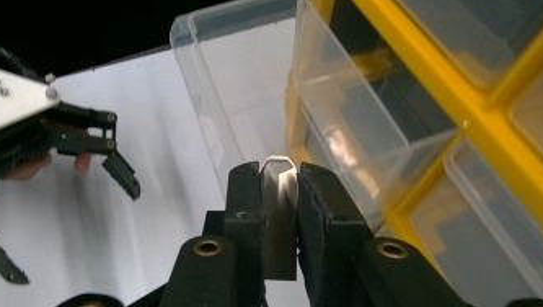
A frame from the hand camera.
Determine whether the case at [472, 92] is positioned at a distance of less than 6.3 centimeters from the camera. Return a boolean. false
Judge whether the spot at [509, 270] lies more than 9 centimeters away from the camera. Return a boolean. true
Taking depth into account, what's the distance between the case at [472, 92] and the spot at [349, 97]? (in centimeters) ~6.2 centimeters
I need to know which of the spot at [512, 90] and the spot at [349, 97] is farther from the camera. the spot at [349, 97]
Depth estimate for the spot at [488, 102], please. (in centimeters) ~13.8 centimeters
Depth of the spot at [242, 120] from the viewer? (in centimeters) ~40.4 centimeters
Estimate the depth separation of the spot at [10, 306] relative to the spot at [300, 40]. (in centimeters) ~6.2 centimeters
